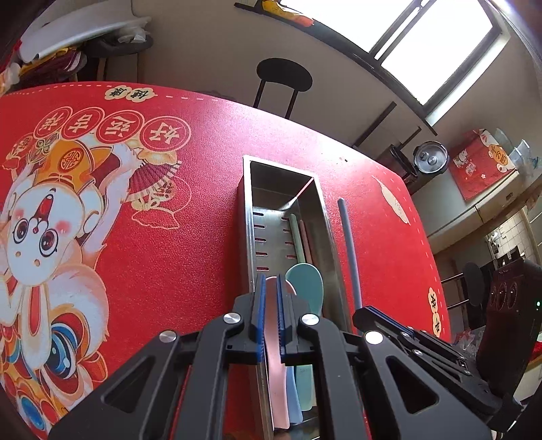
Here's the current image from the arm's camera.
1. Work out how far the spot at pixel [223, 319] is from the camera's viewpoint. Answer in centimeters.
That's 7.8 cm.
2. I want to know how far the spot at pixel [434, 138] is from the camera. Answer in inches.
45.6 in.
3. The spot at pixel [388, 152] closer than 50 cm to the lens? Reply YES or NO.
NO
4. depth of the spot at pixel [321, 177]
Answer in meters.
Close to 0.329 m.
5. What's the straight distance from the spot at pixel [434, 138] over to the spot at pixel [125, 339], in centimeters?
~193.2 cm
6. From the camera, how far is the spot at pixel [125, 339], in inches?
That's 4.7 in.
